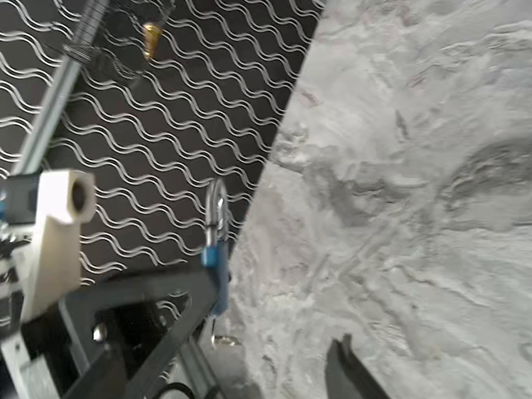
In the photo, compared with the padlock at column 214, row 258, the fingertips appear lower.
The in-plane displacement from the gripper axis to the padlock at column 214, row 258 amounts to 0.003 m to the left and 0.043 m down.
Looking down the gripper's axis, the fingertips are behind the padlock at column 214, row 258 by 0.089 m.
